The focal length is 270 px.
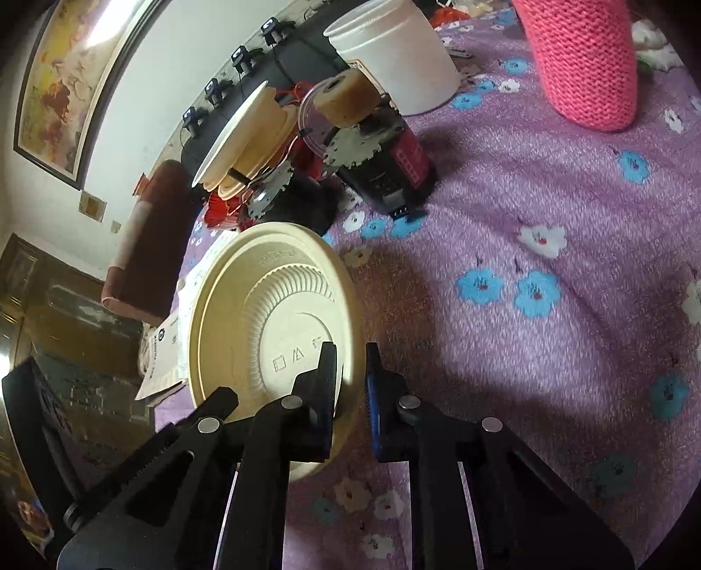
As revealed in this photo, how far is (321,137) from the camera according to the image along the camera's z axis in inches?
6.99

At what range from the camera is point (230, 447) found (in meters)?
0.063

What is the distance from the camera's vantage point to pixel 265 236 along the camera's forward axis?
6.21 inches

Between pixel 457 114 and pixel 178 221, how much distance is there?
1.529 meters

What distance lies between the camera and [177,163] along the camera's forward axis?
135.8 cm

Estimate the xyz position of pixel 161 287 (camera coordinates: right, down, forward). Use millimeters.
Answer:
(-915, 7, 1110)

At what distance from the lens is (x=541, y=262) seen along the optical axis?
111 millimetres

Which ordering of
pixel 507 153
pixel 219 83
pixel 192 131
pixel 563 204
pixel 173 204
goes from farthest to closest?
1. pixel 173 204
2. pixel 192 131
3. pixel 219 83
4. pixel 507 153
5. pixel 563 204

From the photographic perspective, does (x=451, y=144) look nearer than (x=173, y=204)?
Yes

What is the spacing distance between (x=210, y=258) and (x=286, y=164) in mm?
242

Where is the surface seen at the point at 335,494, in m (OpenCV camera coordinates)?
(-0.007, 0.131, 0.132)

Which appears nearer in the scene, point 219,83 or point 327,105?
point 327,105

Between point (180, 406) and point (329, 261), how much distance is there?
338 mm

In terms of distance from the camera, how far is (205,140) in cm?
110.3

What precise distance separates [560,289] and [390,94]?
19.3cm

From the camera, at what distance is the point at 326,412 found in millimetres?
76

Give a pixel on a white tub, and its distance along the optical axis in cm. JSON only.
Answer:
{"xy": [394, 57], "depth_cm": 14.2}

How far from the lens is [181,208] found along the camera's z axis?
1.318m
